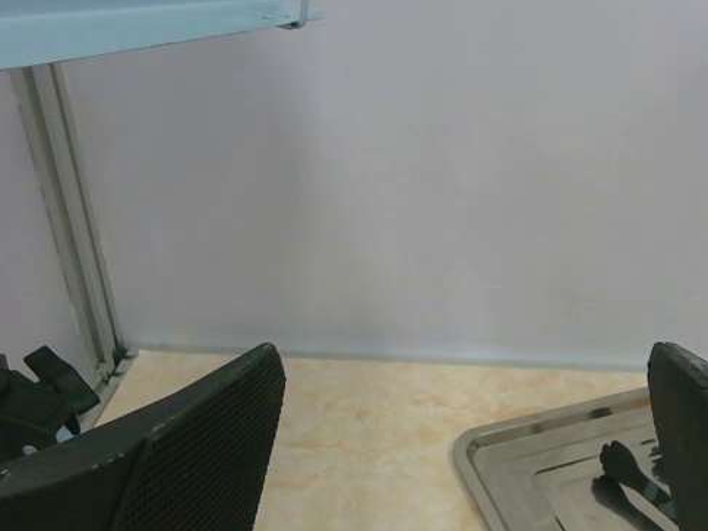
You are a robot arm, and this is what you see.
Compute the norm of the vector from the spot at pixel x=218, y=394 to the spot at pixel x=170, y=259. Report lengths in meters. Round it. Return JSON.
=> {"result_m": 0.66}
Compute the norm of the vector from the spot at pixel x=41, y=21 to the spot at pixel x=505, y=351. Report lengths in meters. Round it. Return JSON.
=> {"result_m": 0.65}
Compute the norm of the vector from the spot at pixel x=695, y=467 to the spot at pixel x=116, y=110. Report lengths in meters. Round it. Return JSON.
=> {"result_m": 0.66}
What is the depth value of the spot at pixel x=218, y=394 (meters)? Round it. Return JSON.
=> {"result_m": 0.12}
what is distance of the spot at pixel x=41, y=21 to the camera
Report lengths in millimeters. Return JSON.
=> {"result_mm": 203}
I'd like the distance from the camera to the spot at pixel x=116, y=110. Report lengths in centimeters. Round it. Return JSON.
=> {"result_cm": 67}
